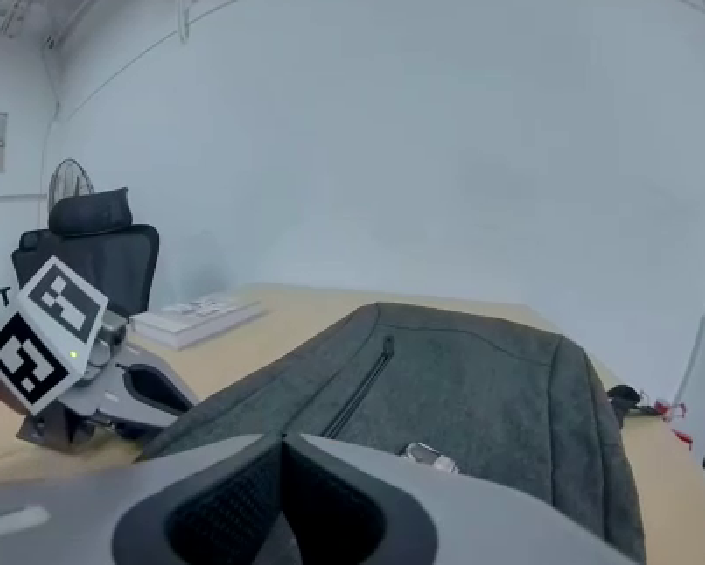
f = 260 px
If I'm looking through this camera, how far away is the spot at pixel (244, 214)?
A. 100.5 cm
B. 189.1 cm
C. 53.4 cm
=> A
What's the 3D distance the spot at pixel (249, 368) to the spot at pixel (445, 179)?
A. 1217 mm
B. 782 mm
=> B
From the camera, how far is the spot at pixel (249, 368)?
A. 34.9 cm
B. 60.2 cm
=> A
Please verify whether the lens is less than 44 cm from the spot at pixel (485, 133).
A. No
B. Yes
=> A
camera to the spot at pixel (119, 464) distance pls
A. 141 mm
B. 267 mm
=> A
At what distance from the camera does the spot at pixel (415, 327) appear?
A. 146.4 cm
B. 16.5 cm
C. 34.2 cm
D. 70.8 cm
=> C
